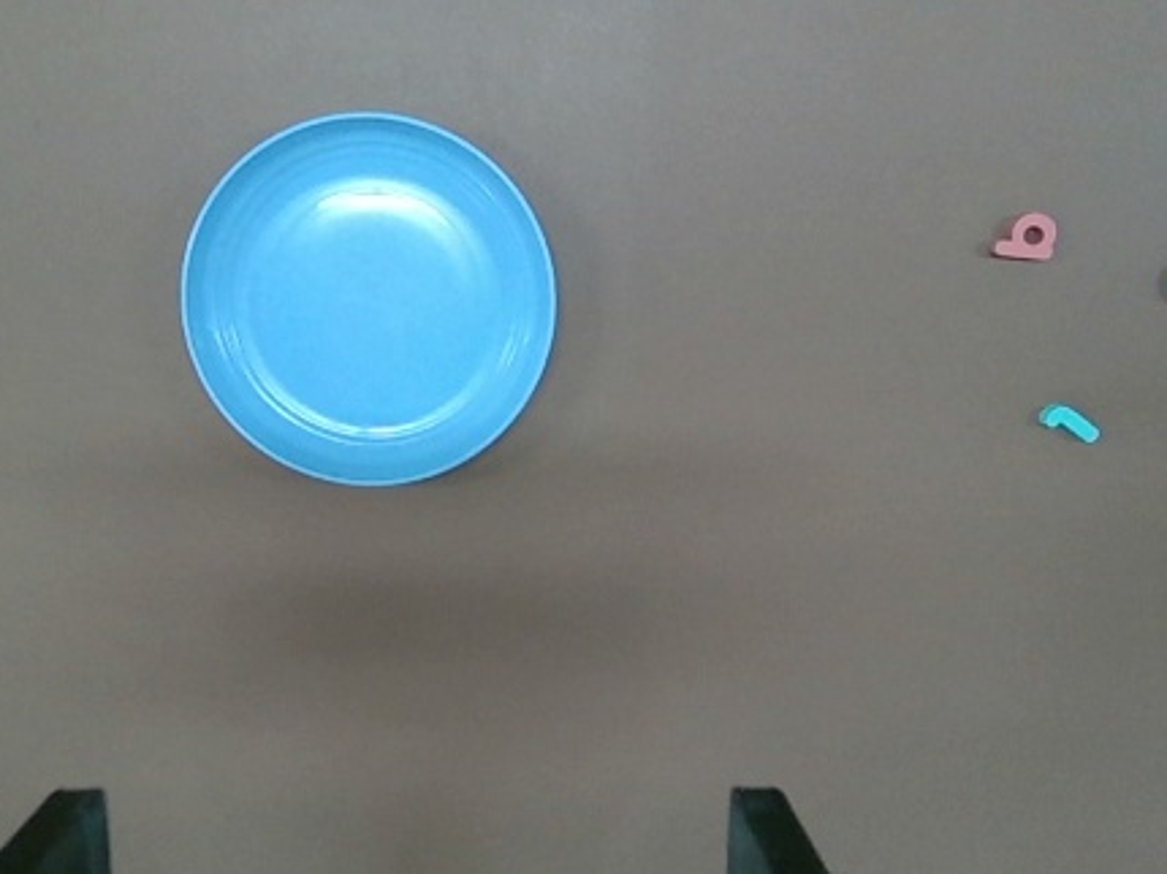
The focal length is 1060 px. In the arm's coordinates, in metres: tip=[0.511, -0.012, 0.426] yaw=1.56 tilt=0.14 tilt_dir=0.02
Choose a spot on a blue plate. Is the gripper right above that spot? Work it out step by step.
Blue plate: at (367, 294)
Where the gripper would land: (466, 354)
Offset right in the picture ≈ -0.053 m
Offset up in the picture ≈ 0.034 m
Picture right, in the arm's axes = (cos(yaw), sin(yaw)) = (cos(1.56), sin(1.56)) = (0.011, 1.000)
Picture up, in the arm's axes = (-sin(yaw), cos(yaw)) = (-1.000, 0.011)
Move = offset right × picture right + offset up × picture up = -0.053 × (0.011, 1.000) + 0.034 × (-1.000, 0.011) = (-0.035, -0.053) m
New position = tip + move = (0.511, -0.012) + (-0.035, -0.053) = (0.476, -0.065) m
Length of the move = √((-0.035)² + (-0.053)²) = 0.064 m
Lined up (within 0.02 m)? 0.064 ≥ 0.02, so no
